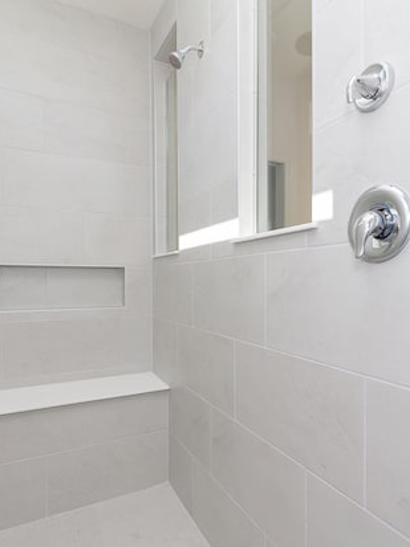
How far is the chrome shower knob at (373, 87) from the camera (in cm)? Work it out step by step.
Endpoints: (371, 64), (371, 112)
True span ≈ 10.2 cm
Apparent span = 112 − 64 = 48 px
Focal length ≈ 360 px
Depth = focal length × true span / apparent span = 360 × 10.2 / 48 = 76.5 cm
